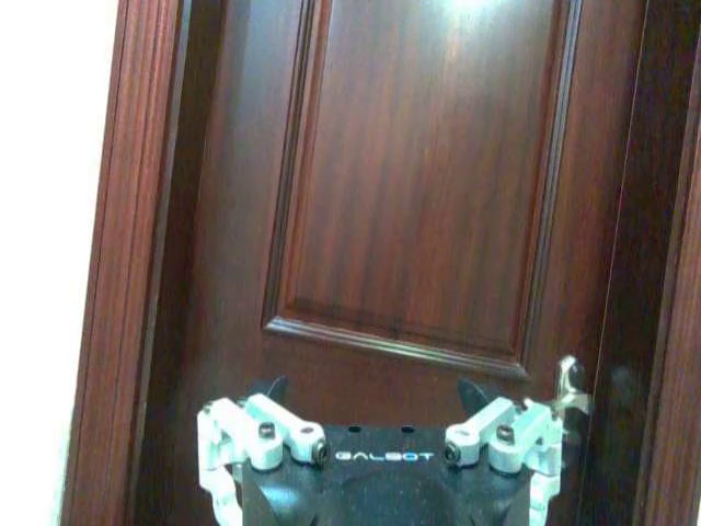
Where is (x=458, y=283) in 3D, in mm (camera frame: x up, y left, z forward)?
(-20, -167, 577)

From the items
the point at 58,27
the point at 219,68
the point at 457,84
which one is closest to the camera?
the point at 58,27

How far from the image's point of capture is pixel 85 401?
0.422 metres

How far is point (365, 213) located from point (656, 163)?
45.4 centimetres

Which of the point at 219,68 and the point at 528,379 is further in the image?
the point at 528,379

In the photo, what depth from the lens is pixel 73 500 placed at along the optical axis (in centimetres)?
42.2

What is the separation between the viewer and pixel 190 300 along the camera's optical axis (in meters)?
0.531

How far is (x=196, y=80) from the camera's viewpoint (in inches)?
18.57

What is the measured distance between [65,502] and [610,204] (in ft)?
2.808

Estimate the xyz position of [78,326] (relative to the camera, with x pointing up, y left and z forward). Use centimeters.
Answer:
(-5.5, 34.6, 43.5)

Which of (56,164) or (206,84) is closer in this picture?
(56,164)

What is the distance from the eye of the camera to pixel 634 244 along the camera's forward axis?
1.832 feet

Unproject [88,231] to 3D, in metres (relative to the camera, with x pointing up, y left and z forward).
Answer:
(0.033, 0.335, 0.437)

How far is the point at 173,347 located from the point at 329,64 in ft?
1.294

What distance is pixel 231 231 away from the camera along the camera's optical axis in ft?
1.773

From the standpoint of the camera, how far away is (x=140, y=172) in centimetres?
42.5

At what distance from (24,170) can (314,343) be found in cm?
40.6

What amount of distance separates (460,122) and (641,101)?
0.990 ft

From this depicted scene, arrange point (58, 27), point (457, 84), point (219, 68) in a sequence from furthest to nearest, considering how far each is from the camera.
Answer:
point (457, 84) > point (219, 68) > point (58, 27)

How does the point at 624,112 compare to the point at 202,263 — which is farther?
the point at 624,112

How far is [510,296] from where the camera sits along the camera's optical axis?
1.923 ft

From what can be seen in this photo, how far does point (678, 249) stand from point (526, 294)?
7.98 inches

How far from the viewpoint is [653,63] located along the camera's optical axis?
0.569 meters
